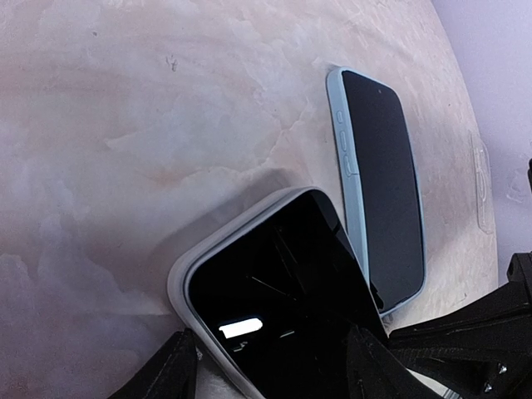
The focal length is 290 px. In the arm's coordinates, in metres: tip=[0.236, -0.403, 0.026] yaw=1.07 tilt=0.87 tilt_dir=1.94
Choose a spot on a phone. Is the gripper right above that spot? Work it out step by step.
Phone: at (377, 169)
Going straight down, the gripper lands at: (250, 337)
Error right in the image ≈ 0.088 m
Error up in the image ≈ 0.078 m
Image right, in the arm's axes = (cos(yaw), sin(yaw)) = (cos(1.07), sin(1.07)) = (0.480, 0.877)
Image up, in the arm's axes = (-sin(yaw), cos(yaw)) = (-0.877, 0.480)
Move = error right × image right + error up × image up = 0.088 × (0.480, 0.877) + 0.078 × (-0.877, 0.480) = (-0.026, 0.115) m
New position = tip + move = (0.236, -0.403) + (-0.026, 0.115) = (0.210, -0.288) m
Distance to move = √((-0.026)² + 0.115²) = 0.118 m
Lined up (within 0.02 m)? 0.118 ≥ 0.02, so no
